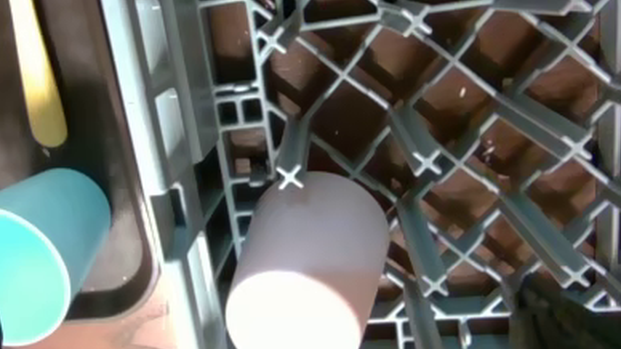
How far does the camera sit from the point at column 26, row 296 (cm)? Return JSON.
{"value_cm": 26.8}

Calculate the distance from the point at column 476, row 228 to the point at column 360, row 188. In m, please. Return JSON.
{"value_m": 0.070}

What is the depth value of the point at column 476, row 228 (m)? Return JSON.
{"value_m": 0.296}

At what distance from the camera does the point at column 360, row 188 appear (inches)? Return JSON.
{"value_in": 10.8}

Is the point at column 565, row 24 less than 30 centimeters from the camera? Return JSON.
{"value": true}

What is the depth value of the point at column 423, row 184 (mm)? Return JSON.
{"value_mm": 290}

